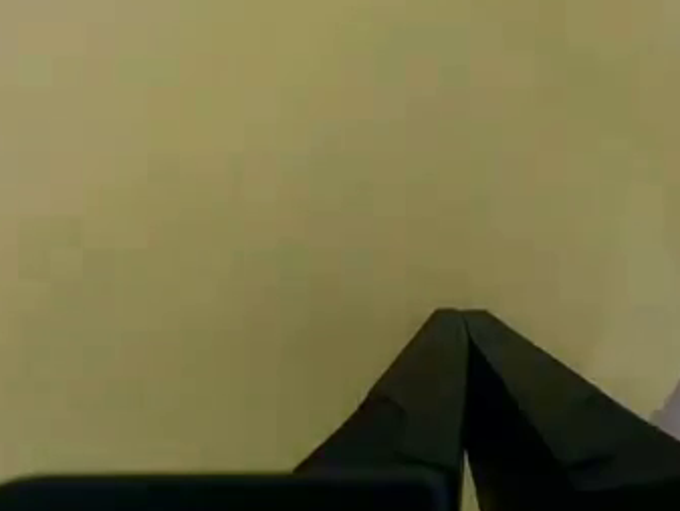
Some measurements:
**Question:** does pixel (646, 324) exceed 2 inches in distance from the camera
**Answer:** Yes

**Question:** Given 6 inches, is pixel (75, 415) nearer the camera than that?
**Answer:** Yes

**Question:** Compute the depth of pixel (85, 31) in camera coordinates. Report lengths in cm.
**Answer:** 11.4 centimetres

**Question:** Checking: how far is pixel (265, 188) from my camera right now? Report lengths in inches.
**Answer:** 4.5 inches

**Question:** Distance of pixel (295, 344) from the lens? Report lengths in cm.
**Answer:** 11.6 centimetres

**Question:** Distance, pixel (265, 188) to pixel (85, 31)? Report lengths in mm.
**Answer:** 40 millimetres

